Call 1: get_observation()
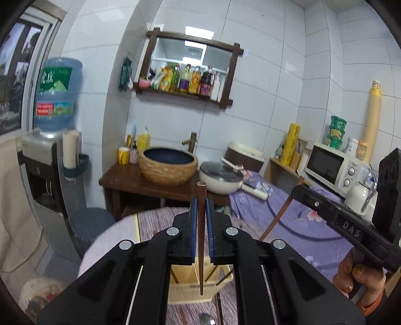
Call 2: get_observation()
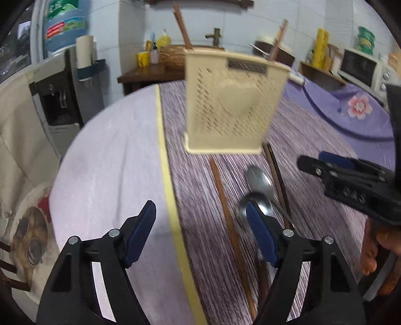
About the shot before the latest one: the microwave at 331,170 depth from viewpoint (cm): 76.4
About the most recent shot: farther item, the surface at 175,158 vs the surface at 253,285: surface at 175,158
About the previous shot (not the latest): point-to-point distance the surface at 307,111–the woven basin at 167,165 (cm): 130.4
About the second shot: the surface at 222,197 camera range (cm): 19.4
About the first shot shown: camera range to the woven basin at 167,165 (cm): 82.5
